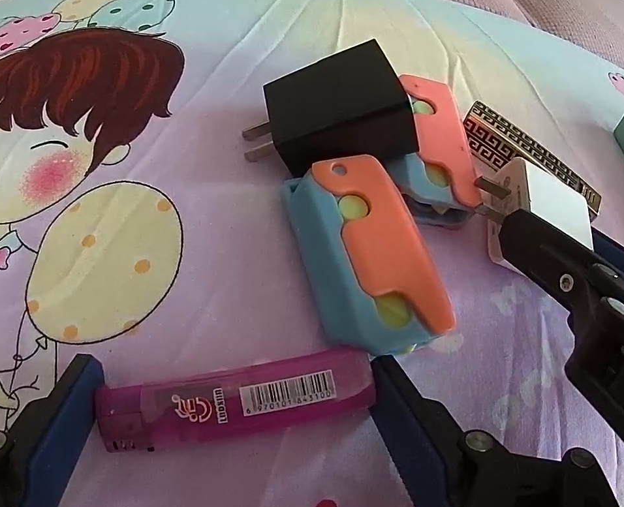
Measure the surface at 27,63 to the surface at 167,431, straight line. 215 mm
Find the depth of the surface at 136,286. 127 mm
More than 53 mm between the camera and the surface at 371,111? Return a boolean. true
